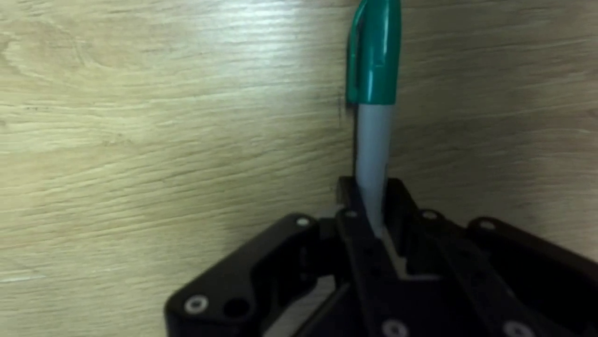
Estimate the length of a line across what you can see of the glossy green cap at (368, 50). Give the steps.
True span ≈ 2.3 cm
Endpoints: (348, 50), (399, 52)
Span in pixels = sqrt((399 - 348)^2 + (52 - 50)^2) = 51 px
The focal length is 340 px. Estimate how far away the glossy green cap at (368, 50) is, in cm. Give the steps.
Distance = focal length * true span / span in pixels = 340 * 2.3 / 51 = 15.3 cm
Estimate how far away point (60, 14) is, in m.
0.160
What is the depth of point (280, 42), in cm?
17.0
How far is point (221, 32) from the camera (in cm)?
16.7
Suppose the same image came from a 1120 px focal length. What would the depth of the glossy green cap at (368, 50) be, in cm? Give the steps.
Distance = focal length * true span / span in pixels = 1120 * 2.3 / 51 = 50.5 cm
